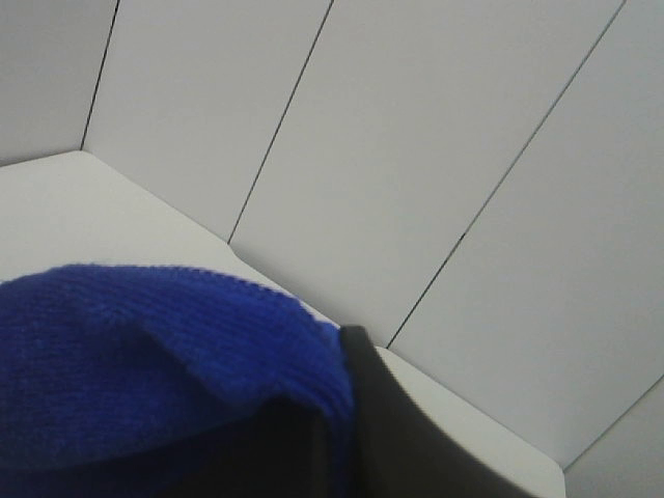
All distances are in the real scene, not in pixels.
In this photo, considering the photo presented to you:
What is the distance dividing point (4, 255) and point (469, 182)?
2.182ft

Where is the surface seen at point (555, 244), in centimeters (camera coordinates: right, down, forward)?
(30.0, 1.8, 70.3)

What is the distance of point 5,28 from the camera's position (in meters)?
0.725

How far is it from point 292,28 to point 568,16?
0.361 m

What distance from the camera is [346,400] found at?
0.281 ft

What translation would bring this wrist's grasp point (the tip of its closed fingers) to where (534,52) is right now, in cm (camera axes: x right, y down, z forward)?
(24.4, -24.7, 51.0)

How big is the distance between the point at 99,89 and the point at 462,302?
0.727 m

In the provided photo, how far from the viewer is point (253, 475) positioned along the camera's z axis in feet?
0.211

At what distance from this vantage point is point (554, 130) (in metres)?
0.653

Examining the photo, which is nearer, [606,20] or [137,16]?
[606,20]

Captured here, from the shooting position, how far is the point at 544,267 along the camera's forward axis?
2.364ft

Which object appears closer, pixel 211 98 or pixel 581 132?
pixel 581 132

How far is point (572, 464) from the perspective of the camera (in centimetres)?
81.1

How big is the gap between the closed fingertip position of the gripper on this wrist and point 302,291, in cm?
80.5

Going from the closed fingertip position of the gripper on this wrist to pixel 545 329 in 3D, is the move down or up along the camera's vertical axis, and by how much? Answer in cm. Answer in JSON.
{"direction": "down", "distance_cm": 11.0}

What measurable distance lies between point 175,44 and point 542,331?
0.713 meters

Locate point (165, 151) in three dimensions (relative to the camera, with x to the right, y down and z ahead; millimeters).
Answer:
(-296, -140, 923)

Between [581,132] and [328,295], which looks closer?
[581,132]

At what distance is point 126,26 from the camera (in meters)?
0.863

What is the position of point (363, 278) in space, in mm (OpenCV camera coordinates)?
(52, 79, 858)

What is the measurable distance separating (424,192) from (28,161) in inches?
27.59

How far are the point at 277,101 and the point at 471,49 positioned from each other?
29.7 cm

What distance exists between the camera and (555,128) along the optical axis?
2.140ft

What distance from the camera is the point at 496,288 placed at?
761 millimetres

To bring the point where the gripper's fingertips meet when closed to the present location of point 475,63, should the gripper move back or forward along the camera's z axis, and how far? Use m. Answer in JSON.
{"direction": "forward", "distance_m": 0.541}
